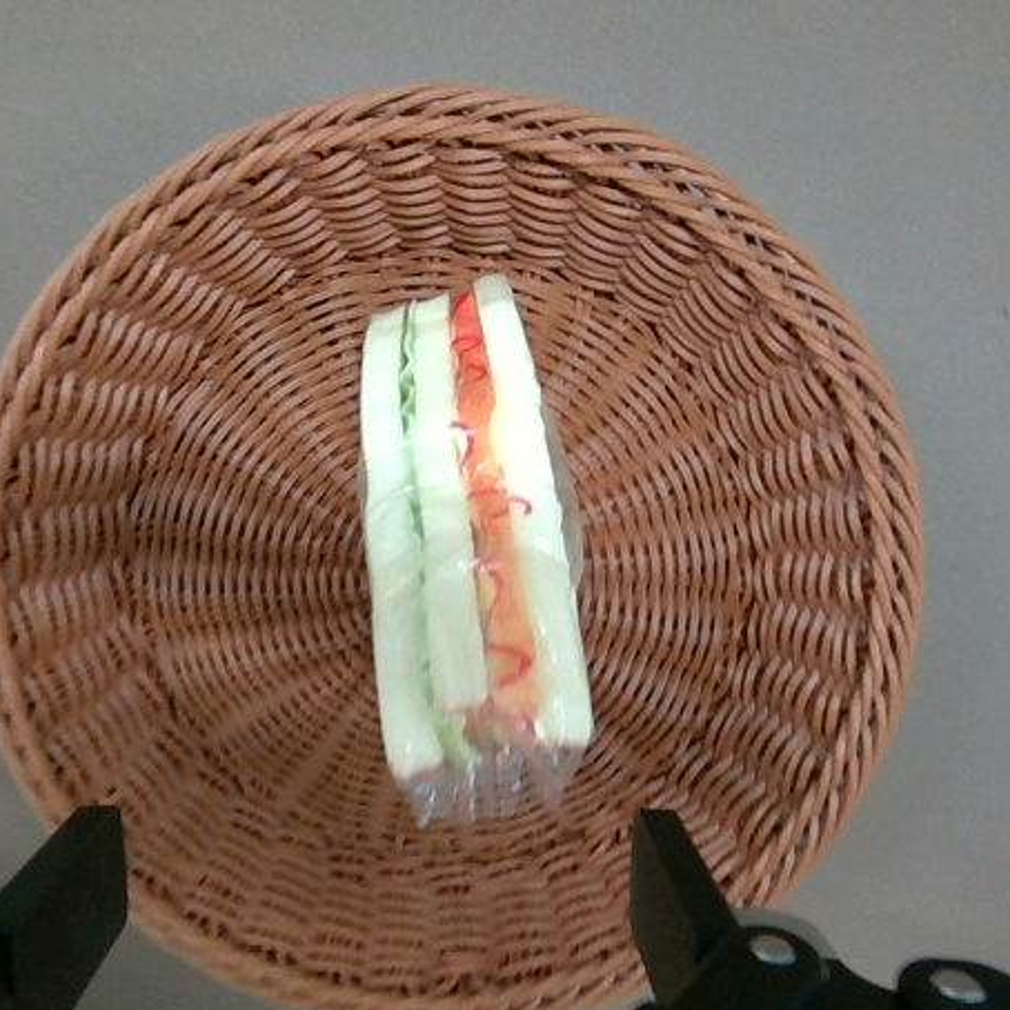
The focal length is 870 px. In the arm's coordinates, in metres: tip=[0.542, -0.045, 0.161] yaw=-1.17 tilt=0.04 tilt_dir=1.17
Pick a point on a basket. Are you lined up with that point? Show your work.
Basket: at (154, 557)
Where the gripper would land: (395, 770)
Offset right in the picture ~ -0.096 m
Offset up in the picture ~ 0.030 m
Picture right, in the arm's axes = (cos(yaw), sin(yaw)) = (cos(-1.17), sin(-1.17)) = (0.390, -0.921)
Picture up, in the arm's axes = (-sin(yaw), cos(yaw)) = (0.921, 0.390)
Move = offset right * picture right + offset up * picture up = -0.096 * (0.390, -0.921) + 0.030 * (0.921, 0.390) = (-0.010, 0.100) m
Target = tip + move = (0.542, -0.045) + (-0.010, 0.100) = (0.532, 0.055) m
Distance to move = sqrt((-0.010)**2 + 0.100**2) = 0.100 m
Lined up (within 0.02 m)? 0.100 >= 0.02, so no
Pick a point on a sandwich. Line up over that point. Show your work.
Sandwich: at (472, 535)
Where the gripper would land: (395, 770)
Offset right in the picture ~ 0.017 m
Offset up in the picture ~ 0.048 m
Picture right, in the arm's axes = (cos(yaw), sin(yaw)) = (cos(-1.17), sin(-1.17)) = (0.390, -0.921)
Picture up, in the arm's axes = (-sin(yaw), cos(yaw)) = (0.921, 0.390)
Move = offset right * picture right + offset up * picture up = 0.017 * (0.390, -0.921) + 0.048 * (0.921, 0.390) = (0.051, 0.003) m
Target = tip + move = (0.542, -0.045) + (0.051, 0.003) = (0.593, -0.042) m
Distance to move = sqrt(0.051**2 + 0.003**2) = 0.051 m
Lined up before moving (within 0.02 m)? 0.051 >= 0.02, so no
